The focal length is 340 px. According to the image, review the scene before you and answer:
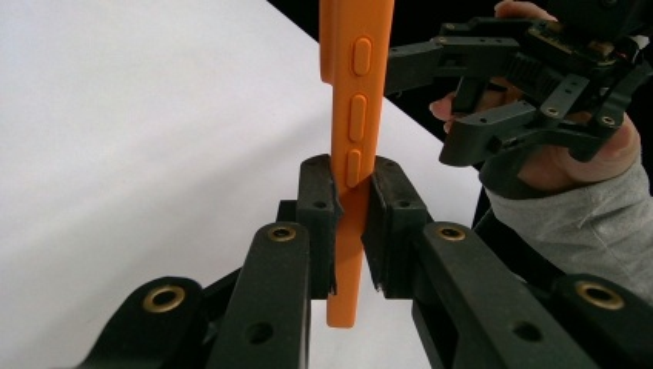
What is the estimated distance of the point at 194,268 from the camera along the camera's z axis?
210mm

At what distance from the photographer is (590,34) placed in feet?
0.579

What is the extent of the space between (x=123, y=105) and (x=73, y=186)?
88mm

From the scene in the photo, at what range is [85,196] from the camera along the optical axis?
204mm

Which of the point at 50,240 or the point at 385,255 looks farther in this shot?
the point at 50,240

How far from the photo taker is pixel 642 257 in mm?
256

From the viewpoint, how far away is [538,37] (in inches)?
7.42

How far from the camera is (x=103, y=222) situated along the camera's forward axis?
0.655 feet

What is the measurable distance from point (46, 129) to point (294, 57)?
0.315m

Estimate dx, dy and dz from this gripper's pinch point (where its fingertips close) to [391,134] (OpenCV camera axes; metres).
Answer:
(0.080, -0.071, 0.349)

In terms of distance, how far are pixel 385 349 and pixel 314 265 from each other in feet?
0.635

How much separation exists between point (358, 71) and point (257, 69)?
0.344m

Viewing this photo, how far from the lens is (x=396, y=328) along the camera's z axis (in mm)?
258

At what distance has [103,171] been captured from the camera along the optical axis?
0.721 feet

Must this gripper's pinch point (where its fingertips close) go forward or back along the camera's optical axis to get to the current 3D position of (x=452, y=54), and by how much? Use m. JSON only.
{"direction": "forward", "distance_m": 0.081}

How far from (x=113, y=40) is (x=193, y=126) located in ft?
0.383

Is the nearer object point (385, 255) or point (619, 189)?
point (385, 255)

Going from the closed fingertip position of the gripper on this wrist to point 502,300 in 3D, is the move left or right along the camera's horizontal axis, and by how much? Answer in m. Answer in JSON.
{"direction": "right", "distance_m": 0.019}

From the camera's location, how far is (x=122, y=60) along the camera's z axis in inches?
11.52

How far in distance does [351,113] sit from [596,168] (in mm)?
203

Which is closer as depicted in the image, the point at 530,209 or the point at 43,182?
the point at 43,182

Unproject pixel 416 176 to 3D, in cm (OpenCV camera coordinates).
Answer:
(11.4, -1.1, 42.2)

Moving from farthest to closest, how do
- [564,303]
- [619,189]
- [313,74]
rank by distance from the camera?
1. [313,74]
2. [619,189]
3. [564,303]

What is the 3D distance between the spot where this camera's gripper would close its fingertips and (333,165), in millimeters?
18

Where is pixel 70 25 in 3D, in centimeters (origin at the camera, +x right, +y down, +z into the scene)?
(-22.3, -13.9, 28.8)

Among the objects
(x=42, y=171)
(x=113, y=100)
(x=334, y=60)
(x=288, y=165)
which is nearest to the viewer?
(x=334, y=60)

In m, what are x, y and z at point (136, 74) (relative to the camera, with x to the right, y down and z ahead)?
(-0.166, -0.097, 0.290)
